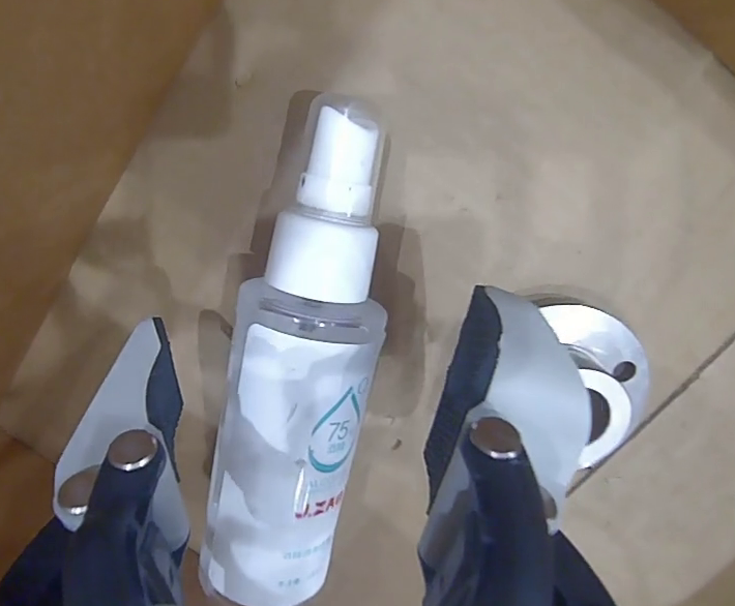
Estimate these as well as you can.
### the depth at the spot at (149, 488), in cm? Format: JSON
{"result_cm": 7.7}

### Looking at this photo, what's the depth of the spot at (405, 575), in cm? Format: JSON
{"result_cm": 17.3}

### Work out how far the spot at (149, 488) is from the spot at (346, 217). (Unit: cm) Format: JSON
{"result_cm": 6.8}

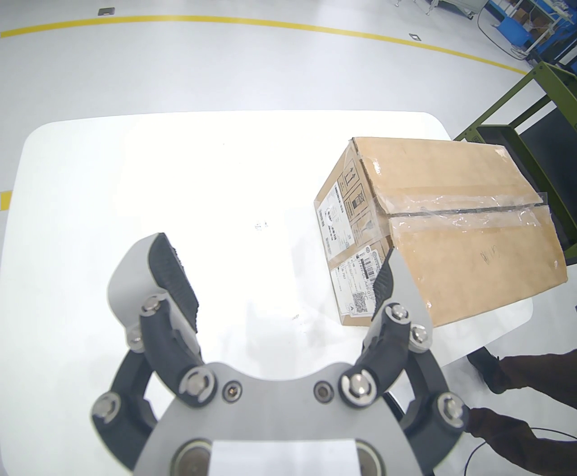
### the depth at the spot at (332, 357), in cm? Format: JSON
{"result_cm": 33.7}

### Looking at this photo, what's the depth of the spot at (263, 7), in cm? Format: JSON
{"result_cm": 175.8}

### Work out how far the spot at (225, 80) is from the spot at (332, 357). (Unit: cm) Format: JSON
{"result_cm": 163.6}

